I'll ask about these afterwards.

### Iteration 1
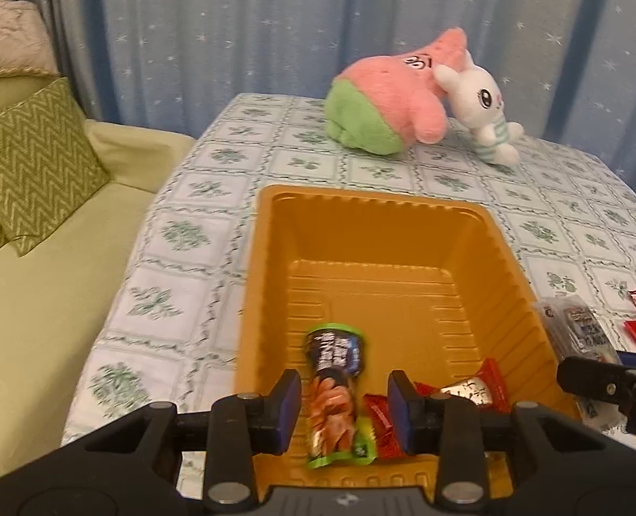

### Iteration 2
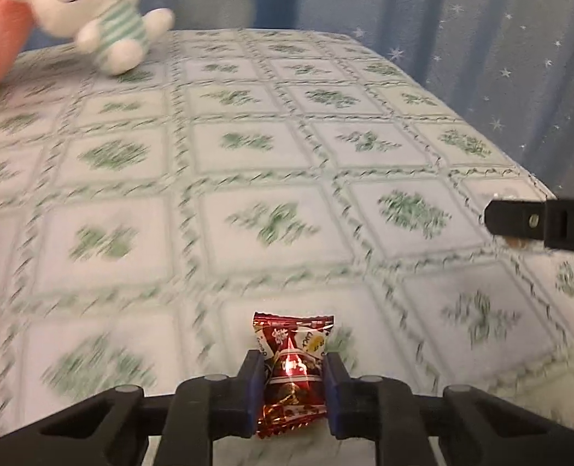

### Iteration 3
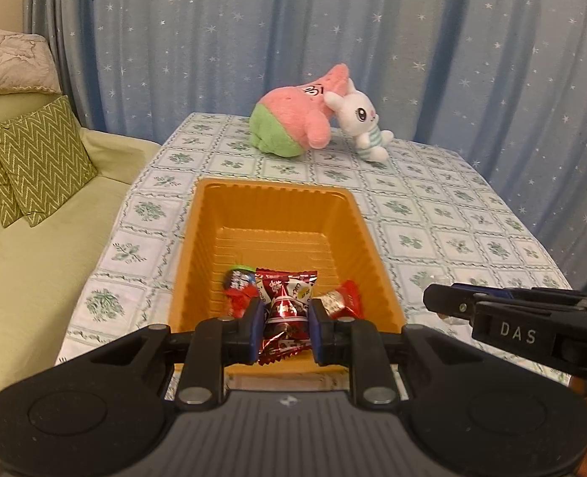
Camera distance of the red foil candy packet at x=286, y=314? roughly 0.15 meters
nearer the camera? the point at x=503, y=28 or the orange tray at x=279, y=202 the orange tray at x=279, y=202
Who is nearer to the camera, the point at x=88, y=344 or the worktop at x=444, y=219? the point at x=88, y=344
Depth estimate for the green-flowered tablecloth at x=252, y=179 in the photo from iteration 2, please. roughly 0.27 meters
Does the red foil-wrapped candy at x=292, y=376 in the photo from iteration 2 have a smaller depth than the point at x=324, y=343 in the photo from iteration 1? yes
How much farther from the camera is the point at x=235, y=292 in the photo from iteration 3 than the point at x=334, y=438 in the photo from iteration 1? 0.07 meters
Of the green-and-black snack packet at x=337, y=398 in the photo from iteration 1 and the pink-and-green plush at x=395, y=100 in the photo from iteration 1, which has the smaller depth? the green-and-black snack packet
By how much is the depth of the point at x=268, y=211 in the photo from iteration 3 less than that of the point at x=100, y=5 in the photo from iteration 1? 0.46 meters
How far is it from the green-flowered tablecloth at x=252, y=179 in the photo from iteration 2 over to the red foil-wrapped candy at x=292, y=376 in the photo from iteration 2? roughly 0.16 meters
